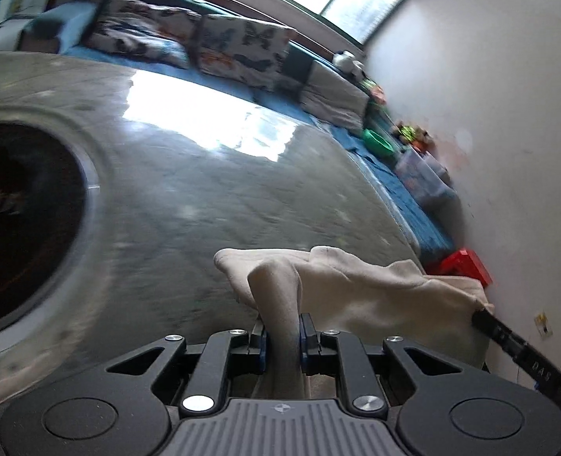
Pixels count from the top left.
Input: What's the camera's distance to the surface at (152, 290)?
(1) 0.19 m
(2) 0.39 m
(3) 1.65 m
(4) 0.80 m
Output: 1
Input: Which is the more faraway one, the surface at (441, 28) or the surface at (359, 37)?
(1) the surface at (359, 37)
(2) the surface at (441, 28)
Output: 1
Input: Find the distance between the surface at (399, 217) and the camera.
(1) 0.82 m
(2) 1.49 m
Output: 2
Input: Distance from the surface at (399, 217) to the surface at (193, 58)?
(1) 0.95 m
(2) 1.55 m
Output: 2
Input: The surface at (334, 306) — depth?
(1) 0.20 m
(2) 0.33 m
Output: 1
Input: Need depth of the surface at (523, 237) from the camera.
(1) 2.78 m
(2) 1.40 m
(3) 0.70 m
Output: 2
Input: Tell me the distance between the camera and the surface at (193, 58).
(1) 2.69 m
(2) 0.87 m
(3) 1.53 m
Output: 3
